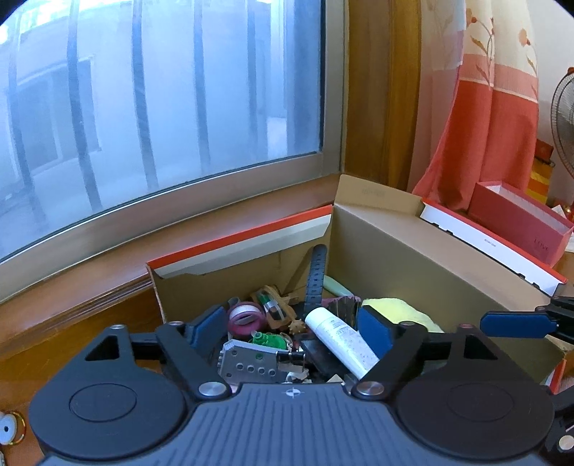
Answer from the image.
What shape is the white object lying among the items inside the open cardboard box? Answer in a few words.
Long and cylindrical

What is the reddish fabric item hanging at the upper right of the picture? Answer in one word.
Curtain

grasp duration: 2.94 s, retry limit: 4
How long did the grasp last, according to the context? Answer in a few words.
2.94 s

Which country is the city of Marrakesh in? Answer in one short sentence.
Marrakesh is in Morocco.

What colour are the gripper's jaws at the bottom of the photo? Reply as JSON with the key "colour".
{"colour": "black"}

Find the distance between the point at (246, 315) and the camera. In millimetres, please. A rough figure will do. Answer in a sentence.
In camera coordinates, the point at (246, 315) has a depth of 292 mm.

